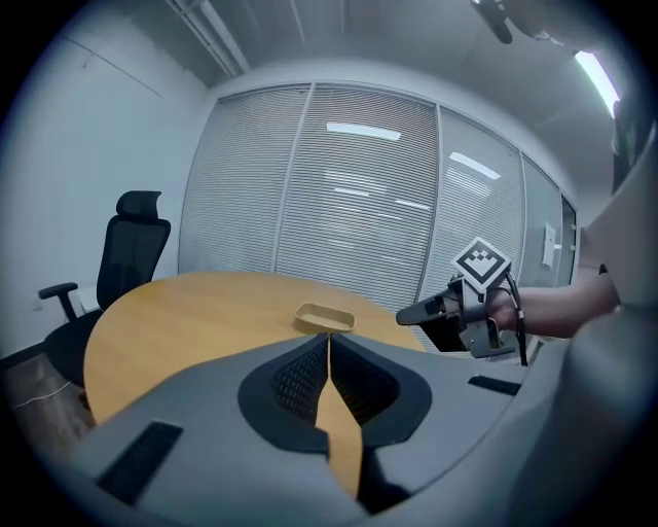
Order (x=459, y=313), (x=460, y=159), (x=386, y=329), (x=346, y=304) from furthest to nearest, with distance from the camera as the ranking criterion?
1. (x=460, y=159)
2. (x=346, y=304)
3. (x=386, y=329)
4. (x=459, y=313)

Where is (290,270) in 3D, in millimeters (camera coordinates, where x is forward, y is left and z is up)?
(1209, 316, -62)

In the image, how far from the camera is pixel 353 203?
1.130 metres

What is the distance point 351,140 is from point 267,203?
86.1 centimetres

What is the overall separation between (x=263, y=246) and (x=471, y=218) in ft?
5.870

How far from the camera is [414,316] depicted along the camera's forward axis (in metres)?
0.228

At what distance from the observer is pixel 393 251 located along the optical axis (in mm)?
1139

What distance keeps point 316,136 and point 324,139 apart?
80mm

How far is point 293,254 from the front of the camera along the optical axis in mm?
1196

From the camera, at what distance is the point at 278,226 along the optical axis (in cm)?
118.0

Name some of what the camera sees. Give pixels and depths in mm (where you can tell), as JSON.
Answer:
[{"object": "desk", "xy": [185, 319]}, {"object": "container", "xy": [324, 316], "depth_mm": 552}]

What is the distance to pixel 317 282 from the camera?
1045mm

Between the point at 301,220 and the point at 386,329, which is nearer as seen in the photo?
the point at 386,329

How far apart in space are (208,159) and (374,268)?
1.947 meters

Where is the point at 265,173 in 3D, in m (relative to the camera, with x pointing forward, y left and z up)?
(1.149, 0.542, 0.751)

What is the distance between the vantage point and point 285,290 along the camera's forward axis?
761 mm

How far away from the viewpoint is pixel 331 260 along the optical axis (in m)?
1.180

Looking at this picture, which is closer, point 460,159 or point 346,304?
point 346,304
